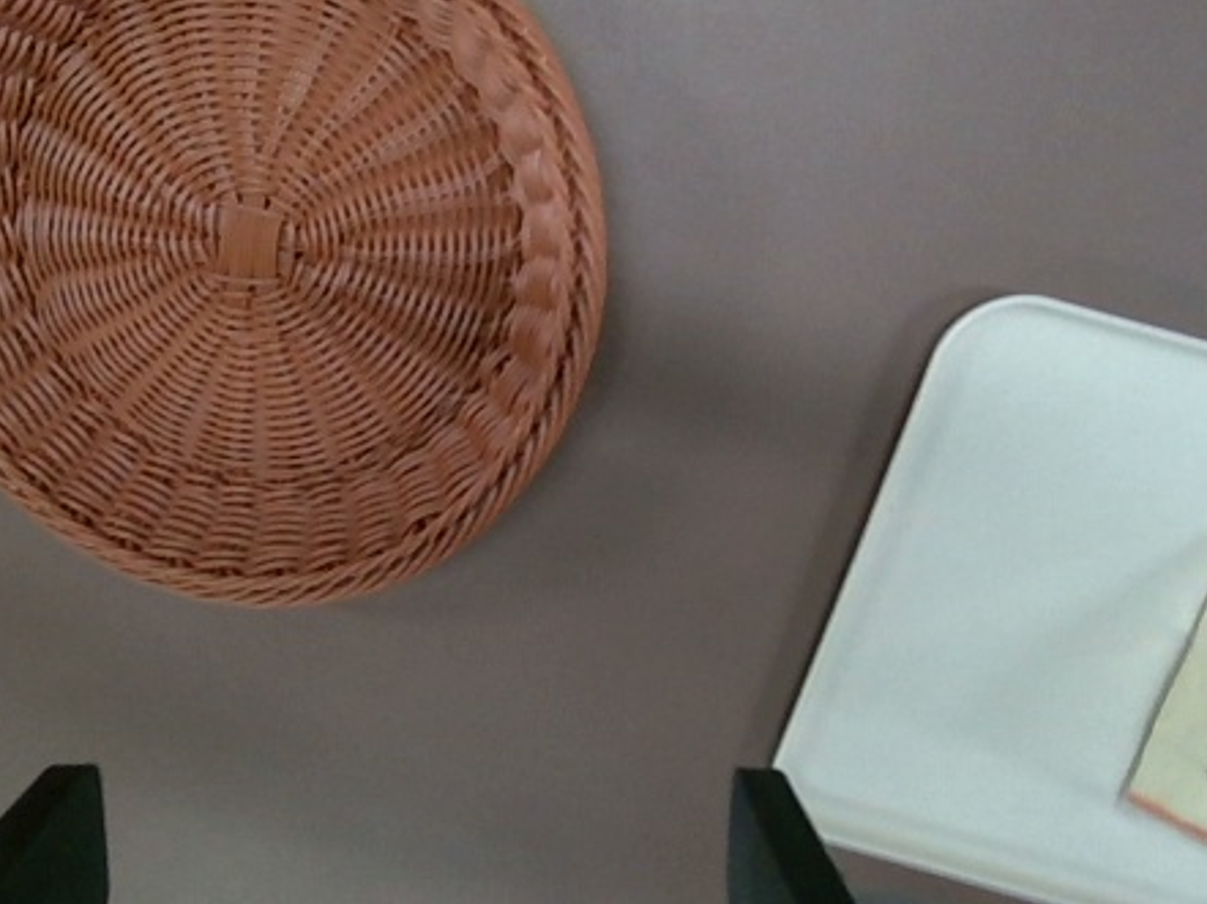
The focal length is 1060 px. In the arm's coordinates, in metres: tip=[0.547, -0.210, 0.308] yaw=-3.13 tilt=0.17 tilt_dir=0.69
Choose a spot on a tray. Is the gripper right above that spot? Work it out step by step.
Tray: pixel (1082, 465)
Spot straight below the gripper: (557, 399)
Gap right in the image ~ 0.214 m
Gap up in the image ~ -0.037 m
Image right, in the arm's axes = (cos(yaw), sin(yaw)) = (cos(-3.13), sin(-3.13)) = (-1.000, -0.012)
Image up, in the arm's axes = (-sin(yaw), cos(yaw)) = (0.012, -1.000)
Move = gap right * image right + gap up * image up = 0.214 * (-1.000, -0.012) + (-0.037) * (0.012, -1.000) = (-0.214, 0.034) m
Goal = tip + move = (0.547, -0.210) + (-0.214, 0.034) = (0.333, -0.176) m
Distance to move = sqrt((-0.214)**2 + 0.034**2) = 0.217 m
Lined up (within 0.02 m)? 0.217 >= 0.02, so no
